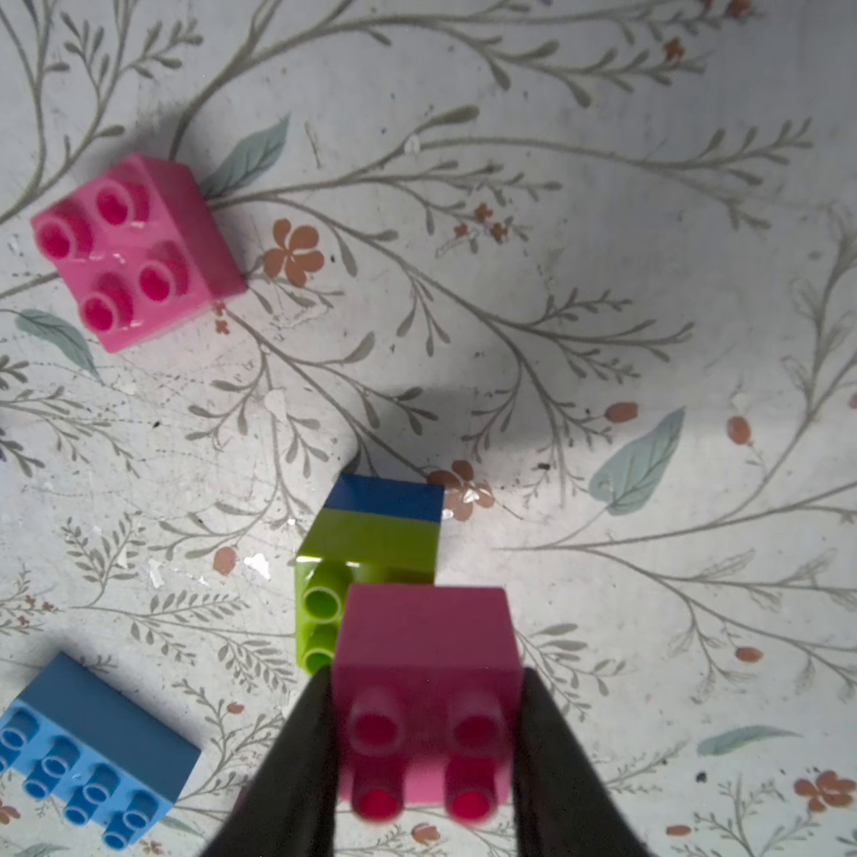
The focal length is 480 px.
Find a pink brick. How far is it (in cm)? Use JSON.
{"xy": [131, 239], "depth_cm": 10.7}
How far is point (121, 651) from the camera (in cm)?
17.3
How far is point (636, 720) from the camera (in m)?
0.163
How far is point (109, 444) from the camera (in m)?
0.146
